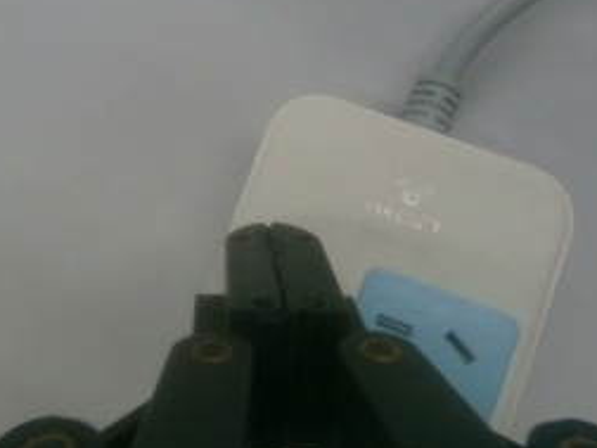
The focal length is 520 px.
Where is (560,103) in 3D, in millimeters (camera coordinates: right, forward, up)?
(73, 158, 34)

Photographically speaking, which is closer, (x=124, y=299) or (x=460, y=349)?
(x=460, y=349)

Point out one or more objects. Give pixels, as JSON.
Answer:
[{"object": "blue socket panel", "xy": [432, 344]}, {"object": "grey cable", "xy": [479, 32]}]

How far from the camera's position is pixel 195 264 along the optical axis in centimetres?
14.1

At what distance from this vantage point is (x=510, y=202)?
0.121 m

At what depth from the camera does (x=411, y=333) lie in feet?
0.377

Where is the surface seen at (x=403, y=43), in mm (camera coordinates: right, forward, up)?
(30, 156, 52)

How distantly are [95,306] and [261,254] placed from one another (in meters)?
0.071

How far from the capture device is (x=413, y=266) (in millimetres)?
117

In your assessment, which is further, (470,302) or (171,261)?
(171,261)

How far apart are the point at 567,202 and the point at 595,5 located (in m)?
0.075

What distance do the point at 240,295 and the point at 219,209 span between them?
0.068 metres

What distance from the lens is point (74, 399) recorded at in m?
0.133

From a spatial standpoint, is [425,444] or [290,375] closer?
[425,444]

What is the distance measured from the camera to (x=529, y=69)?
0.521 feet

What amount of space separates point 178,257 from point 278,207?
0.040 m

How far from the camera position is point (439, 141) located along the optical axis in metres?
0.122

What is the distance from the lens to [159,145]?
0.144m
